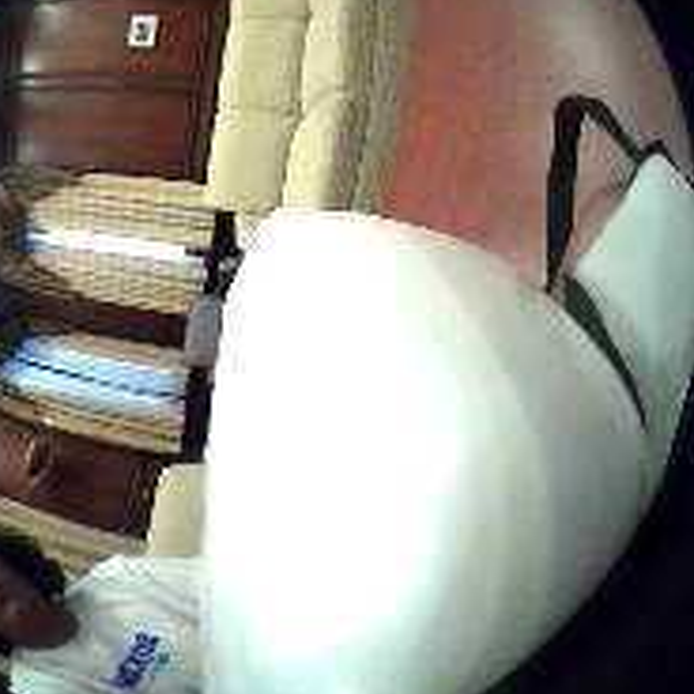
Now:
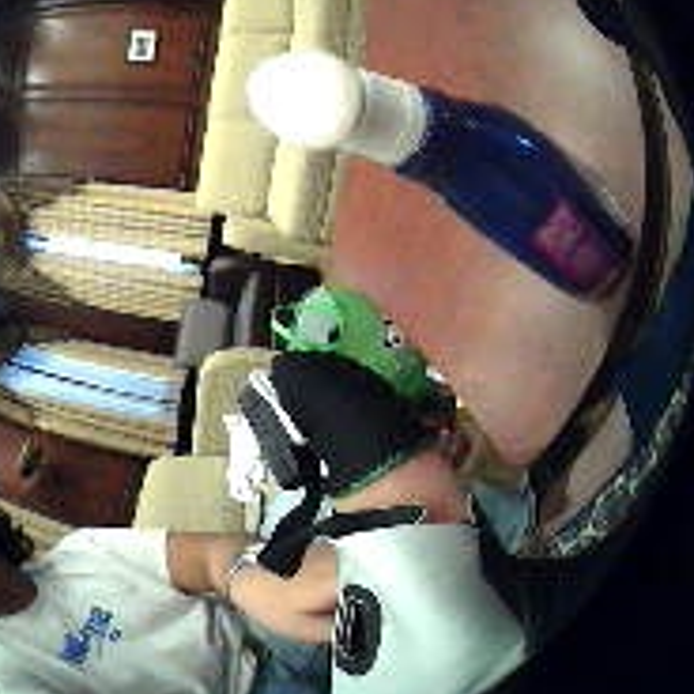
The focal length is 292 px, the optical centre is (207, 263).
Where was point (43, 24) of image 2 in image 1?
[38, 10]
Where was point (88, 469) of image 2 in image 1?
[97, 466]
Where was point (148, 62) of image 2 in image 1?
[150, 48]
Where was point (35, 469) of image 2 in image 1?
[42, 467]
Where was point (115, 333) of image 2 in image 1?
[116, 326]
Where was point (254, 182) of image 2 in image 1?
[267, 179]
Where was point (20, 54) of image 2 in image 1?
[15, 42]
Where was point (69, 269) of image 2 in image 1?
[70, 262]
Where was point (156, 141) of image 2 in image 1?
[159, 129]
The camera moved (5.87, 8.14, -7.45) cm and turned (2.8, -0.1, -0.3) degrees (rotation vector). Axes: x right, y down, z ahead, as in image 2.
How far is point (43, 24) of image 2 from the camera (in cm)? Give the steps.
Same point in image 1: (38, 10)
Lens distortion: too large to triangulate
Depth ≈ 271.9 cm
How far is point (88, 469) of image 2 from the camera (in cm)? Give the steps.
Same point in image 1: (97, 466)
Lens distortion: too large to triangulate
Depth ≈ 245.9 cm
